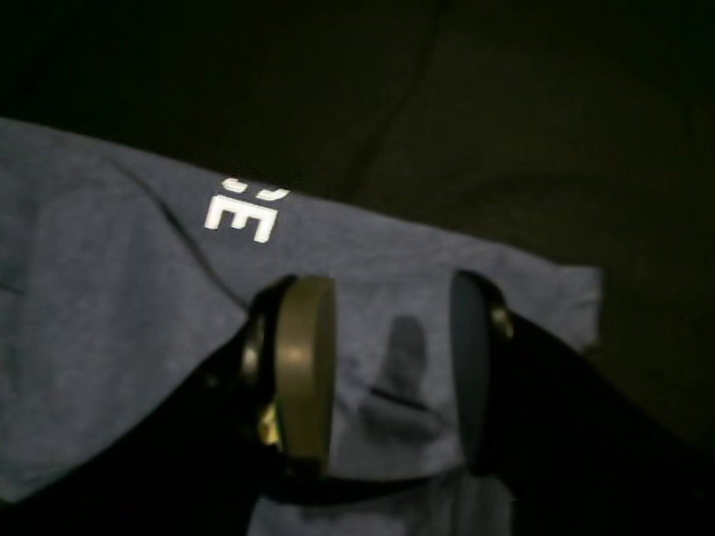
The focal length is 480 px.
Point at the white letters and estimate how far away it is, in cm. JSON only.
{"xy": [243, 213], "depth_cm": 26.5}
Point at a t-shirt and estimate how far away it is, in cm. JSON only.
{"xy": [90, 303], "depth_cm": 25.7}
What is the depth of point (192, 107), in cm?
28.3
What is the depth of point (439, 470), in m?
0.23
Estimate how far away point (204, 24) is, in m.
0.29
